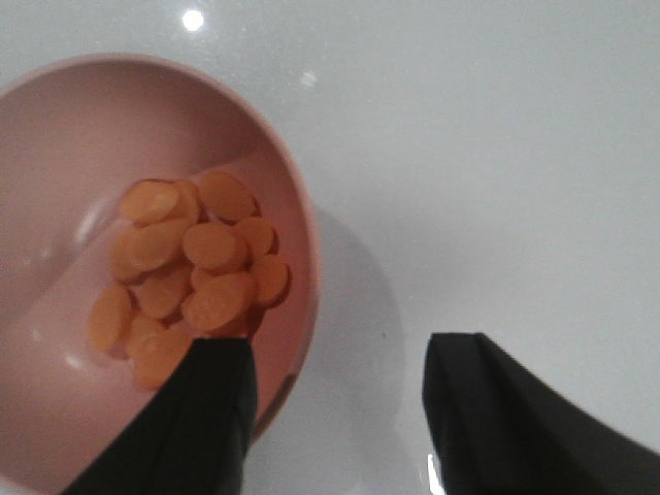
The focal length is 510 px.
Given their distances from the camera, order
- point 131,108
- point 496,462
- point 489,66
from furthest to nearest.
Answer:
point 489,66 → point 131,108 → point 496,462

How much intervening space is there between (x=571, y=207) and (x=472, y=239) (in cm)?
4.1

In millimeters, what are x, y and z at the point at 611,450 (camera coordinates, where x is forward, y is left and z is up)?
(71, -39, -30)

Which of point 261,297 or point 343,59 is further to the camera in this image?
point 343,59

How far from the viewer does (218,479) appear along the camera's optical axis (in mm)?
73

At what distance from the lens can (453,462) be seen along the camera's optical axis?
0.293 feet

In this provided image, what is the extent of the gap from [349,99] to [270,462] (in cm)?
15.5

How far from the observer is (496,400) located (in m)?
0.090

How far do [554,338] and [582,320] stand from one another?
0.043ft

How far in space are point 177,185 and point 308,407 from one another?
0.106 metres

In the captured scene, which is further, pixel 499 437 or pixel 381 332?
pixel 381 332

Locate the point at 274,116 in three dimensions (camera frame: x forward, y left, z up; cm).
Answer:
(22.1, 2.3, 5.2)

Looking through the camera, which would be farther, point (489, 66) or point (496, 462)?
point (489, 66)

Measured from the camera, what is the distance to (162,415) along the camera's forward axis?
8.5 centimetres

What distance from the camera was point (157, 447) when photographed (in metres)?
0.078

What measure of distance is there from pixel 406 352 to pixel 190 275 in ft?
0.304

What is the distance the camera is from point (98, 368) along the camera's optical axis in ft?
0.667

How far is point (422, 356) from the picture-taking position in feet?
0.679

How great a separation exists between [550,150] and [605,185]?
0.084 feet

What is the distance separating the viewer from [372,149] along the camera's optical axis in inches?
8.51

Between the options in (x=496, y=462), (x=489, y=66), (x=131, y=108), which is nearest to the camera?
(x=496, y=462)

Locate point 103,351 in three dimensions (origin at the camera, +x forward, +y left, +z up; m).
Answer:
(0.203, 0.088, -0.046)

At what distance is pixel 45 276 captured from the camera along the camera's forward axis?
0.212 m
